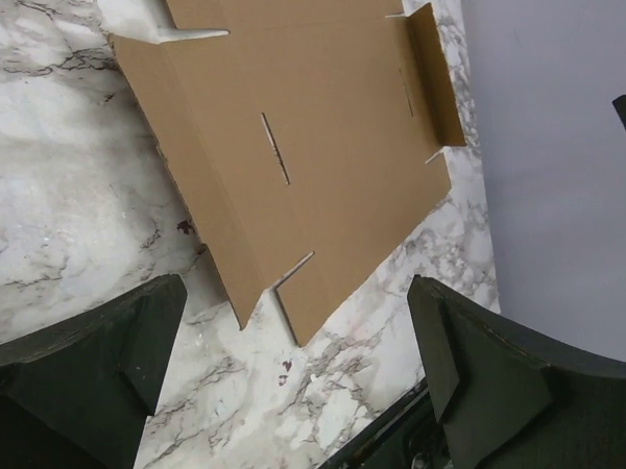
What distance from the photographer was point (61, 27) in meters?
0.21

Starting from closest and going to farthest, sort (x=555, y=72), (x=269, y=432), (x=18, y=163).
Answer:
(x=18, y=163)
(x=269, y=432)
(x=555, y=72)

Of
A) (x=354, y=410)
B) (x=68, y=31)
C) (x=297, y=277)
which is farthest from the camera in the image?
(x=354, y=410)

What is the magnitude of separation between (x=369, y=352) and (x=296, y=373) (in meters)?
0.10

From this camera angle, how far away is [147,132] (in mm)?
246

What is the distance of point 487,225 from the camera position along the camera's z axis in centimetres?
69.6

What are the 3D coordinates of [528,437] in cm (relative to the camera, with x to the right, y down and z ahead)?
(3.9, 3.7, 7.3)

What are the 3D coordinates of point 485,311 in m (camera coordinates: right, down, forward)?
(0.046, 0.020, 0.108)

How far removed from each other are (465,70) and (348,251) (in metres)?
0.47

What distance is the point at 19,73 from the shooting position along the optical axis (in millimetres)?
198

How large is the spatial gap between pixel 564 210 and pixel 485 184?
0.433ft

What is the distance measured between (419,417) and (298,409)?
20.0 centimetres

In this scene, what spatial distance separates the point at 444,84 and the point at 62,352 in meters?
0.53

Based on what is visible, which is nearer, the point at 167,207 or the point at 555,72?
the point at 167,207

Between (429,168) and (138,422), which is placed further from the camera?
(429,168)

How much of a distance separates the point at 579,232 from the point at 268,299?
574mm

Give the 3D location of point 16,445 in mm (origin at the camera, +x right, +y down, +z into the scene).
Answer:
(-51, 37, 70)

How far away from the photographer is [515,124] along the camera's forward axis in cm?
68.5

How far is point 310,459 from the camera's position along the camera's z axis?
328mm

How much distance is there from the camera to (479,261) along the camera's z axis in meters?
0.65

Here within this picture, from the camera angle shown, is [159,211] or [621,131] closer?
[159,211]

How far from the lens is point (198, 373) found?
25.9 centimetres

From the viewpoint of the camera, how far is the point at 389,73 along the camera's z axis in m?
0.48
